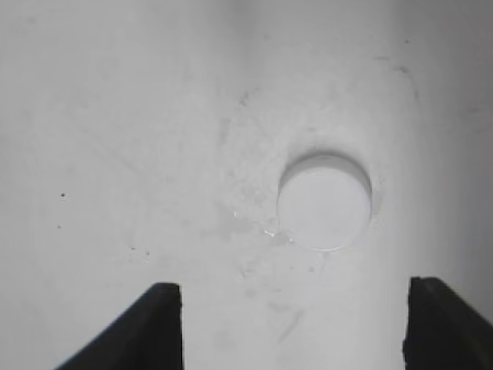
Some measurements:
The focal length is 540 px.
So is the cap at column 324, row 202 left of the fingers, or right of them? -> Right for the cap at column 324, row 202.
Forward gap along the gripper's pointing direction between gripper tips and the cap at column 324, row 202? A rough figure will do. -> Around 10 centimeters to go.
